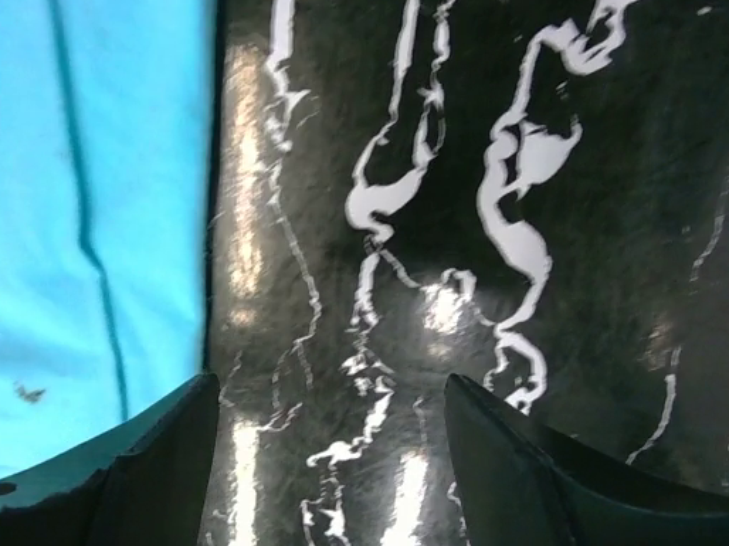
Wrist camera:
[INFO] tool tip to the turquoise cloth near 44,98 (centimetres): 12.8
